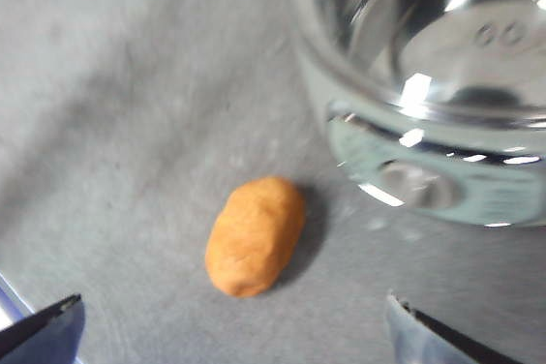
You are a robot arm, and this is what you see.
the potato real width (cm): 6
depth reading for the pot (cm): 21
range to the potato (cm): 29
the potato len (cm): 9
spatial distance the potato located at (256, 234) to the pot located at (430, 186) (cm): 11
